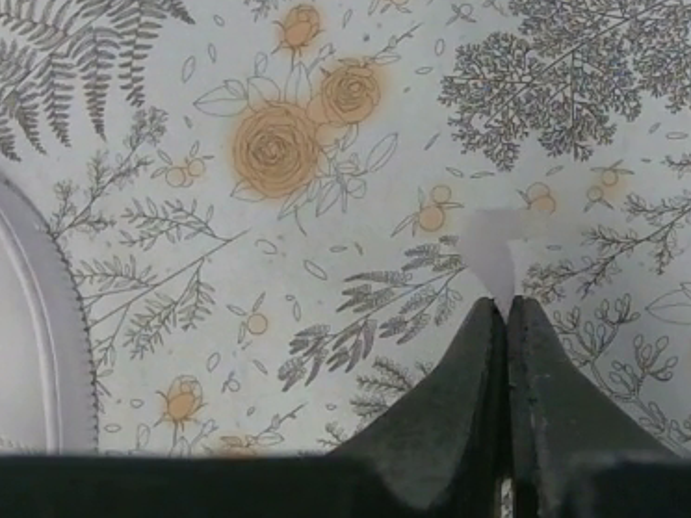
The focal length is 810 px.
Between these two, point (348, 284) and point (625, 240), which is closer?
point (625, 240)

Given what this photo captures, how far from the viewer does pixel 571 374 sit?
0.337 ft

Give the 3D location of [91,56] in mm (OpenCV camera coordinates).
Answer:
(-115, -95, 401)

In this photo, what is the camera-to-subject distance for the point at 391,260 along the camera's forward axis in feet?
1.147

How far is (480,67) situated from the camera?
34.1cm

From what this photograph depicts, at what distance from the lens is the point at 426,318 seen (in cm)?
34.3

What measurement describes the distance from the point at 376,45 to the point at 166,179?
11.3 cm

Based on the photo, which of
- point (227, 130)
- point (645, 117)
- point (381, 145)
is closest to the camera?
point (645, 117)

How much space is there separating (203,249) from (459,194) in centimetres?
11.8

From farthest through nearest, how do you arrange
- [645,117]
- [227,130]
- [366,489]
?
[227,130]
[645,117]
[366,489]

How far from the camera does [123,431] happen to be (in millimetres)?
384

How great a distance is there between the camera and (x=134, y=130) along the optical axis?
0.391 meters

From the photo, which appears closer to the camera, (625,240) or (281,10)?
(625,240)

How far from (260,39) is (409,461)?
322mm

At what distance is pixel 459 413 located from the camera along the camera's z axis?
92mm

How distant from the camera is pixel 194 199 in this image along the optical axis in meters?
0.380

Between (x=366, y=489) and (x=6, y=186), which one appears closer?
(x=366, y=489)

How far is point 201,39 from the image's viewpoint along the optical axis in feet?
1.259

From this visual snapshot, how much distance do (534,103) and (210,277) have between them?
0.162 m

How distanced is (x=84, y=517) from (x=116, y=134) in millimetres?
376

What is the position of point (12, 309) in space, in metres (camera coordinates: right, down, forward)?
(-0.132, 0.020, 0.362)

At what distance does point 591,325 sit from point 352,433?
11.1 cm

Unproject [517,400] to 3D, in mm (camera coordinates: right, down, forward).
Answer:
(21, 18, 99)
